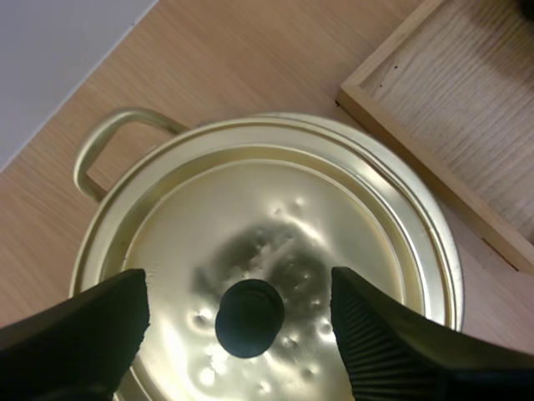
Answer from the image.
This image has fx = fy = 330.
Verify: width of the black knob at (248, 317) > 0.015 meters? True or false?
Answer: true
